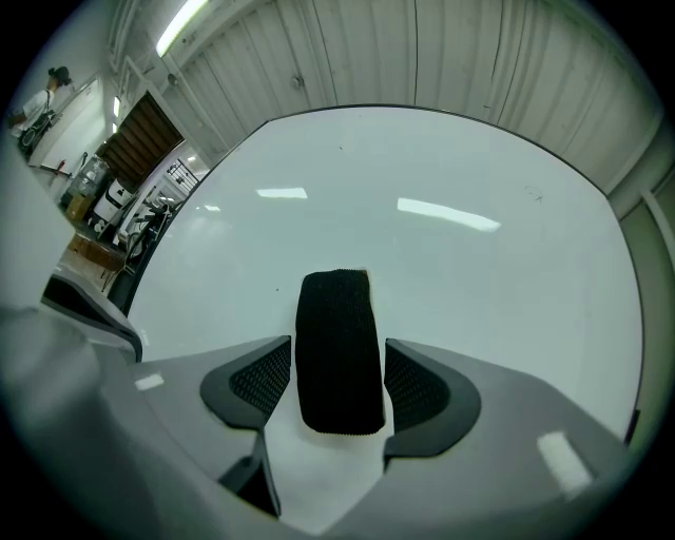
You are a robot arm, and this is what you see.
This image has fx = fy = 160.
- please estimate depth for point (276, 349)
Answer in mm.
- That's 74 mm.
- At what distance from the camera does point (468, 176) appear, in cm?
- It's about 14.9 cm away.
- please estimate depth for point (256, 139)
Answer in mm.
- Looks like 330 mm.
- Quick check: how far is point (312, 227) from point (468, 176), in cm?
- Best guess: 20.2 cm.
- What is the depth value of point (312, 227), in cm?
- Point (312, 227) sits about 16.7 cm away.
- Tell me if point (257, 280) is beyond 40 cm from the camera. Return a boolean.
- False
